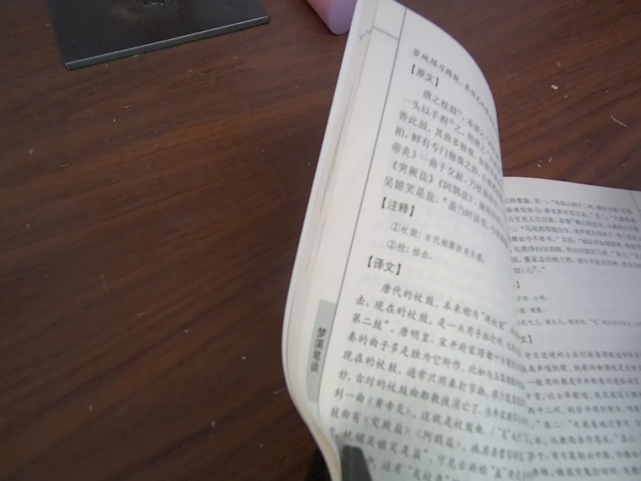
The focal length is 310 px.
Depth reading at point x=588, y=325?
0.154 meters

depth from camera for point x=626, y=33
0.267 meters

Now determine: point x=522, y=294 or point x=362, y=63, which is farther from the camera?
point x=522, y=294

